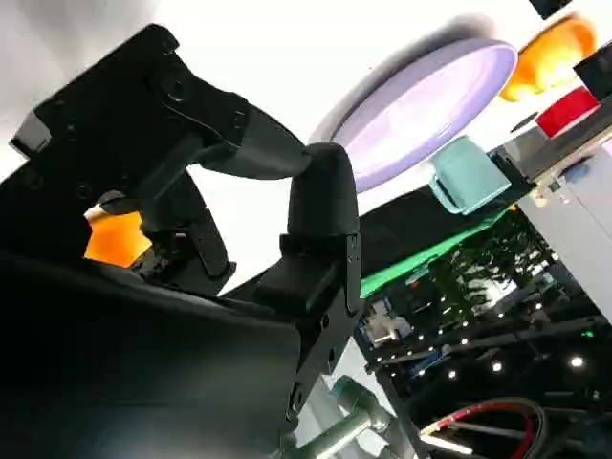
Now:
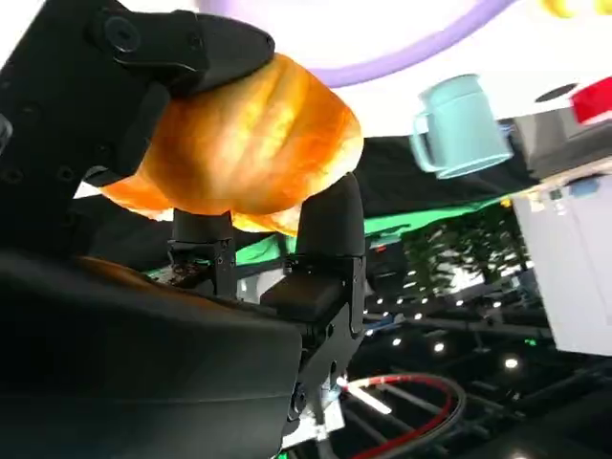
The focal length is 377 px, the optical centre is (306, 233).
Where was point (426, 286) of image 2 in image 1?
[463, 307]
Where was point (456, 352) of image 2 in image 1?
[516, 367]
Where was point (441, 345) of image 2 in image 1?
[498, 364]
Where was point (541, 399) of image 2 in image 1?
out of view
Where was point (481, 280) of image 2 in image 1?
[514, 286]
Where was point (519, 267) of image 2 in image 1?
[546, 262]
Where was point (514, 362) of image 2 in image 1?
[580, 360]
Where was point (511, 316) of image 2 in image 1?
[558, 314]
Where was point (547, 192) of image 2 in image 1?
[546, 187]
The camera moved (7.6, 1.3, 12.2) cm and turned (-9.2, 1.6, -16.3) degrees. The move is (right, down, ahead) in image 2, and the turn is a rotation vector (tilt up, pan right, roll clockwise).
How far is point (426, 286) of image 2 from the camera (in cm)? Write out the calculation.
In image 1: (463, 307)
Lens distortion: small
Corrected for the turn = (463, 307) rotated by (9.2, -1.6, 16.3) degrees = (429, 284)
Disparity in x = 429 - 426 = 3 px, too small to triangulate
Depth ≈ 424.3 cm
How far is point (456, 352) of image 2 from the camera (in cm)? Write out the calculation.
In image 1: (516, 367)
Lens distortion: small
Corrected for the turn = (516, 367) rotated by (9.2, -1.6, 16.3) degrees = (457, 349)
Disparity in y = 349 - 352 = -3 px, too small to triangulate
Depth ≈ 452.6 cm
